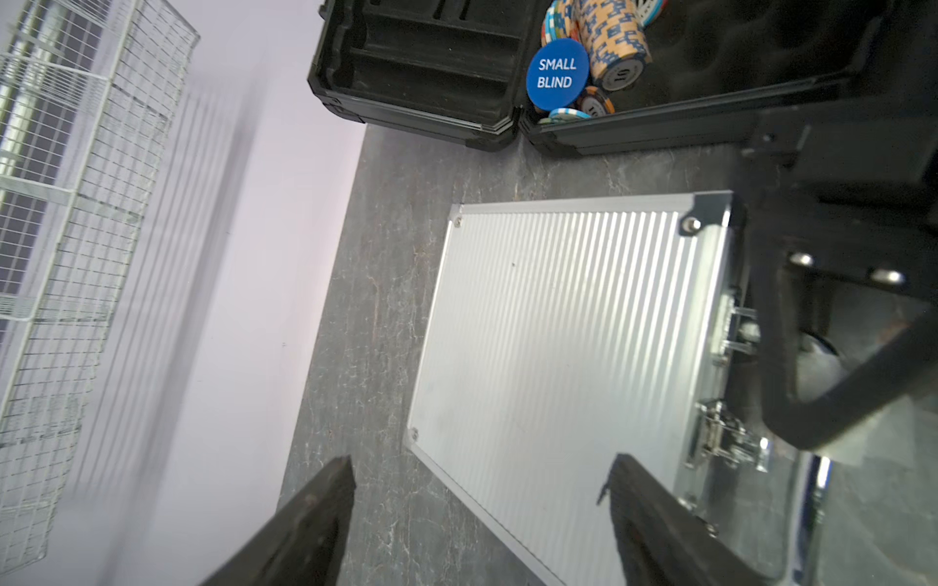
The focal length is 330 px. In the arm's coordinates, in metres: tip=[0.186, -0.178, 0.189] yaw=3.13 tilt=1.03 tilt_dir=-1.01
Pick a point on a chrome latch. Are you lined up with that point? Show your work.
Chrome latch: pixel (724, 440)
Going straight down, the gripper lands at: (619, 444)
Error right in the image ≈ 0.047 m
Error up in the image ≈ 0.005 m
Image right, in the arm's axes = (cos(yaw), sin(yaw)) = (cos(3.13), sin(3.13)) = (-1.000, 0.012)
Image up, in the arm's axes = (-sin(yaw), cos(yaw)) = (-0.012, -1.000)
Move = error right × image right + error up × image up = 0.047 × (-1.000, 0.012) + 0.005 × (-0.012, -1.000) = (-0.047, -0.004) m
Target = tip + move = (0.186, -0.178) + (-0.047, -0.004) = (0.139, -0.182) m
Distance to move = √((-0.047)² + (-0.004)²) = 0.047 m
Lined up (within 0.02 m)? 0.047 ≥ 0.02, so no
